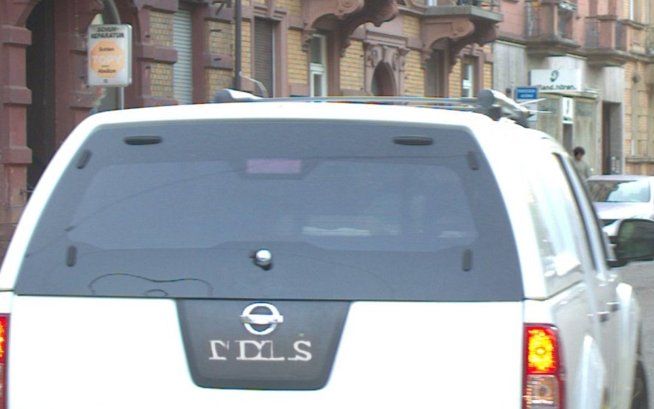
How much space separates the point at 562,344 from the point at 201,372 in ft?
3.32

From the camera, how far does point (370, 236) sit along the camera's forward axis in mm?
6205

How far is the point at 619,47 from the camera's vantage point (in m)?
54.6

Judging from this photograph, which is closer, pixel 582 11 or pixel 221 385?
pixel 221 385

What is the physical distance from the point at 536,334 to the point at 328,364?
0.58 metres

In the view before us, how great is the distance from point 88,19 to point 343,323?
21.8m

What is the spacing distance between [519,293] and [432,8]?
3510 cm

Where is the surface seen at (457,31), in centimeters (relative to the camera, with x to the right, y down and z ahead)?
(243, -321, 4180)

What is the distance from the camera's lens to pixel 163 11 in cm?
2954

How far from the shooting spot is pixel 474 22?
41682mm

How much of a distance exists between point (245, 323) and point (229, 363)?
12 centimetres

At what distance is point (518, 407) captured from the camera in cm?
609

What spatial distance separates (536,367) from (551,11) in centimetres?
4474

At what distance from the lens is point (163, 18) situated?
29.5m

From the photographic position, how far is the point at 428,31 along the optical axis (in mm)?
40910

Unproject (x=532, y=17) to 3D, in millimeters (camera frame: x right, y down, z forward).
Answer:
(4430, -3996, 48258)

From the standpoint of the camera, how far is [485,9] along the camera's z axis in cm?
4154

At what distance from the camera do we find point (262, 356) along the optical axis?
20.5ft

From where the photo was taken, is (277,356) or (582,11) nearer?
(277,356)

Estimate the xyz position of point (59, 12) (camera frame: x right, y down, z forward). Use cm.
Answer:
(-331, -237, 2769)
